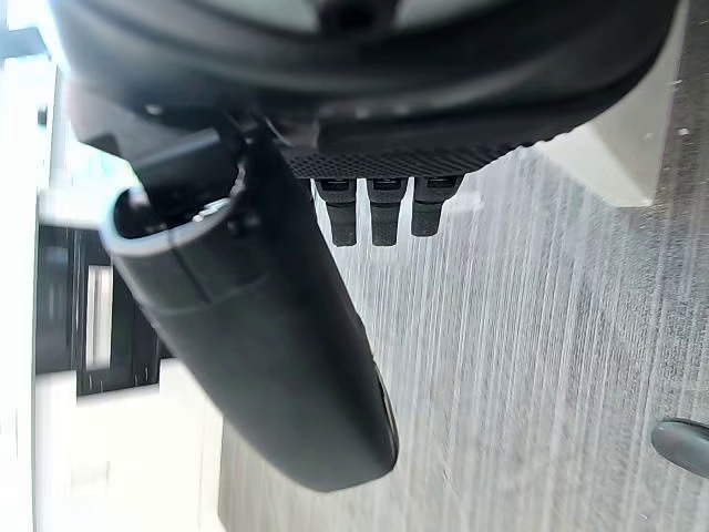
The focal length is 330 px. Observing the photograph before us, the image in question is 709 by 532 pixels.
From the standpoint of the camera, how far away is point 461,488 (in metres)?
0.751

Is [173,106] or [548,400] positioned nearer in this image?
[173,106]

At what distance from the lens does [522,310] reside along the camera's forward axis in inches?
26.29

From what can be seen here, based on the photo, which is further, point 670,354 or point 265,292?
point 670,354

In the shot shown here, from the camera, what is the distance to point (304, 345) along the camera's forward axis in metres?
0.057

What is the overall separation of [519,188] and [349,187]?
662mm

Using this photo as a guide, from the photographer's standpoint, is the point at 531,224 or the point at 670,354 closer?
the point at 670,354

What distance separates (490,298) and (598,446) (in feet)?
1.012

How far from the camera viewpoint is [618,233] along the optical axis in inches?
21.79

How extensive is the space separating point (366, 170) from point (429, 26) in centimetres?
4.1

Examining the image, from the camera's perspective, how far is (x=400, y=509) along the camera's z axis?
0.874m

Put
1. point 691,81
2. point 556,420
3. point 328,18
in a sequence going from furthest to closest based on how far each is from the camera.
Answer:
point 556,420 > point 691,81 > point 328,18

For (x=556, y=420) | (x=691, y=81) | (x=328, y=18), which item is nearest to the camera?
(x=328, y=18)

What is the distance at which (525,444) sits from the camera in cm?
65.2

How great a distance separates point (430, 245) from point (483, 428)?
1.401 ft

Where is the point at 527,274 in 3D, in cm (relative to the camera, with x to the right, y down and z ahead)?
(33.3, 1.0, 66.3)

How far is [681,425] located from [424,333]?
480 millimetres

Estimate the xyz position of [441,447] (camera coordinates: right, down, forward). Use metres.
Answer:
(0.195, 0.420, 0.793)

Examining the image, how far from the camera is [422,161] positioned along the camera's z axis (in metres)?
0.076

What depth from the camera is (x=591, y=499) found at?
22.27 inches

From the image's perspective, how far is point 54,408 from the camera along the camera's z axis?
1246 millimetres

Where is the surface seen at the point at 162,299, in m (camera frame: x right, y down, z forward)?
(-0.029, 0.004, 0.049)

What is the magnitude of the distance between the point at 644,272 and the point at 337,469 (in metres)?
0.646
